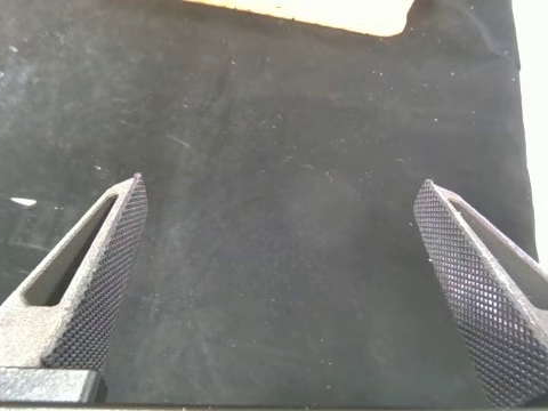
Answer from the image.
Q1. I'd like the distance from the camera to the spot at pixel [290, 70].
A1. About 16.4 in.

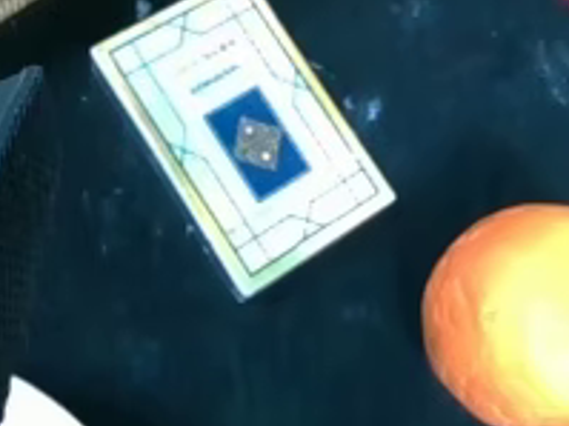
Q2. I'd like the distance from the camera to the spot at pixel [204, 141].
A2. About 11.8 in.

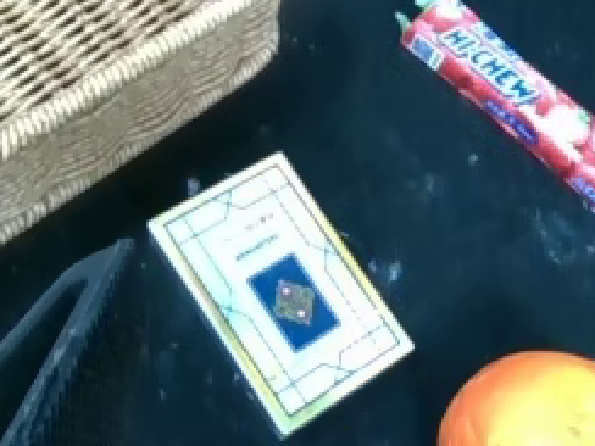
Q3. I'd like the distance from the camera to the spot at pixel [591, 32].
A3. About 15.0 in.

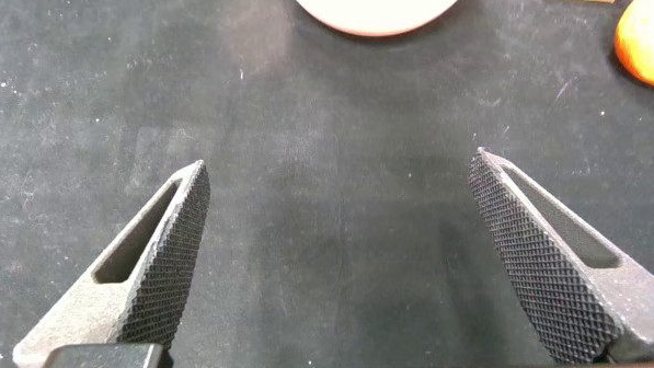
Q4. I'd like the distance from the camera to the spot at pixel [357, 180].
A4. About 8.4 in.

